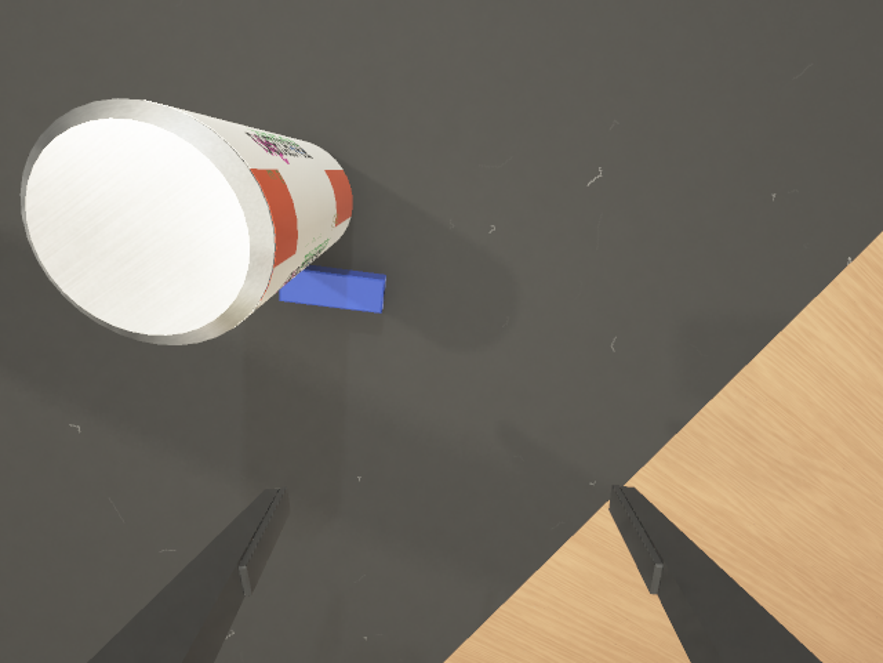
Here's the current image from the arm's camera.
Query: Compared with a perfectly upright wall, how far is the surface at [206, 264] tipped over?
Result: 90 deg.
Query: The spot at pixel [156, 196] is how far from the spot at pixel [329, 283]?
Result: 13.0 cm.
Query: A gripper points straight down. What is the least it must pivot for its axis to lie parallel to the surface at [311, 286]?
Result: 90 deg.
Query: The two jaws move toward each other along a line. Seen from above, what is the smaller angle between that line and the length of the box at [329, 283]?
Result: 9 deg.
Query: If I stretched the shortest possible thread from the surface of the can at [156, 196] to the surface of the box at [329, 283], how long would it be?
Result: 0.5 cm.
